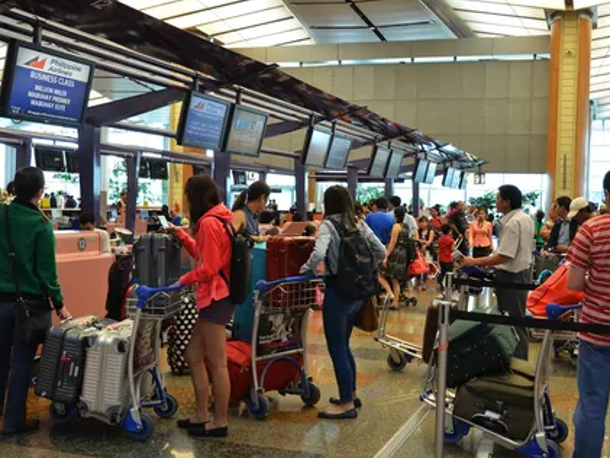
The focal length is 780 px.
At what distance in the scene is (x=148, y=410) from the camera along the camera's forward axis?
17.5 feet

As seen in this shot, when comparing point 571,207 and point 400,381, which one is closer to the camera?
point 400,381

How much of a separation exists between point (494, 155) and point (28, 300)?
1116 inches

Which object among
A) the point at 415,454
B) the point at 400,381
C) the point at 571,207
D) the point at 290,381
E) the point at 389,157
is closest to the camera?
the point at 415,454

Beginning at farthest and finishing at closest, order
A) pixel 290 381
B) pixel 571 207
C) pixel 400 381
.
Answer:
pixel 571 207 → pixel 400 381 → pixel 290 381

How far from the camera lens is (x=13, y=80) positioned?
648 cm

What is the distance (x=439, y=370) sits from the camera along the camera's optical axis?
4.04 meters

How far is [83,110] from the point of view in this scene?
7354mm

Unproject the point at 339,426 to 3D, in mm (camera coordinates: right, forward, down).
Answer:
(230, 5115, 1305)

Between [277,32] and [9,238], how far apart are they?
94.1 feet

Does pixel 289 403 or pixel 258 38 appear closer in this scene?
pixel 289 403

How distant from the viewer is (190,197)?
485 centimetres

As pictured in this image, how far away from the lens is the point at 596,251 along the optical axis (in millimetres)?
3761

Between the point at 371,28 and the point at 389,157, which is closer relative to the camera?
the point at 389,157

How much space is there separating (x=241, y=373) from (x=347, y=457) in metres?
1.12

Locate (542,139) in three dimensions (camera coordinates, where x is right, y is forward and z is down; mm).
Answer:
(9513, 30957, -3566)

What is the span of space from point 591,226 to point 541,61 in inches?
1132

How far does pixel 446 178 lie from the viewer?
1055 inches

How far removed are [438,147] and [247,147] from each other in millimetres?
11858

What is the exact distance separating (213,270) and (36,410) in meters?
1.78

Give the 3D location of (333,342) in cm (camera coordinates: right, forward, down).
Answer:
(20, 526, 77)

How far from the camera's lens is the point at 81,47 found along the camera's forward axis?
7383 millimetres

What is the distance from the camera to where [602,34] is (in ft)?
90.9
